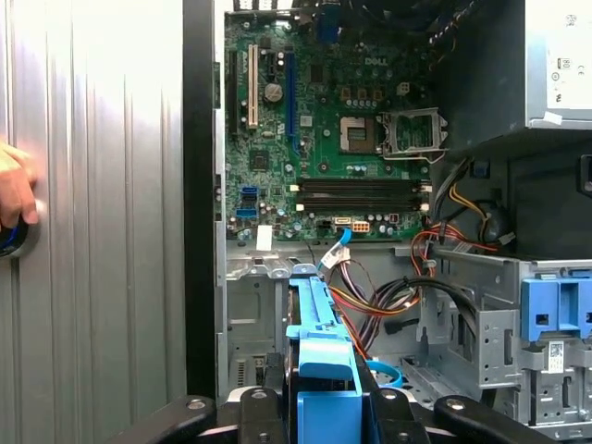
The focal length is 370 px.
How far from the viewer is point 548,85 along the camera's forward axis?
28.5 cm

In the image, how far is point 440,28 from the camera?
389mm

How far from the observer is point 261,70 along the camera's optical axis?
395 millimetres

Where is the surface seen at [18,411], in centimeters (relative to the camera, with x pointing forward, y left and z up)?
(39.1, 29.9, -19.9)

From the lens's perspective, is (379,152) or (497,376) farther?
(379,152)

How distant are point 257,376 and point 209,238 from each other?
7.32 inches

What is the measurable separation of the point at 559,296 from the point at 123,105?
1.467ft

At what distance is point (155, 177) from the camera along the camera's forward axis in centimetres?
40.5

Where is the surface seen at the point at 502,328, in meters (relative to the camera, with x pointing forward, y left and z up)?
(0.279, -0.159, -0.079)

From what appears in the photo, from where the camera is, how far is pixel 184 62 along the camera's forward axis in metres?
0.236

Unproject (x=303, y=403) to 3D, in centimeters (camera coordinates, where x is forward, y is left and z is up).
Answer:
(11.6, -0.3, -5.6)

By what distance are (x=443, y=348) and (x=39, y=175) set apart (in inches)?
18.71

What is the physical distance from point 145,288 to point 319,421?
339 millimetres

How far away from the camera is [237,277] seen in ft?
0.858

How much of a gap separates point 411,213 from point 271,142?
0.177m

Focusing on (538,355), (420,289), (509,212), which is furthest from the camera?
(509,212)

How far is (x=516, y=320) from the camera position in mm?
279

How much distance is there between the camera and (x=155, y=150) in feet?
1.326

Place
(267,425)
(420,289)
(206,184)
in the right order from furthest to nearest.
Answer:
(420,289), (206,184), (267,425)

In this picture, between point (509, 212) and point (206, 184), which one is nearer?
point (206, 184)

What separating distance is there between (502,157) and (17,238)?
20.78 inches

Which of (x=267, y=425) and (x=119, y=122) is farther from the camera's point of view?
(x=119, y=122)

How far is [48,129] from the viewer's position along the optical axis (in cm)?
38.9
